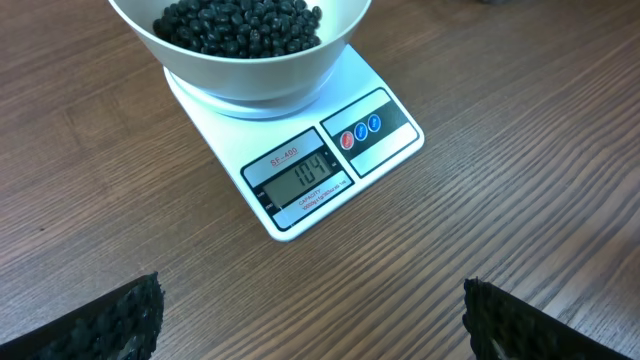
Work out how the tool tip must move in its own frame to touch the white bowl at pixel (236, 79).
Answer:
0.048 metres left, 0.043 metres up, 0.121 metres forward.
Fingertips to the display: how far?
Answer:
0.150 metres.
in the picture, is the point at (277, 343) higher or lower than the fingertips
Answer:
Lower.
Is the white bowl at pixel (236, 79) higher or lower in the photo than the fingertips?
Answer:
Higher.
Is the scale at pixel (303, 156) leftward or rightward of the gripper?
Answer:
Left.
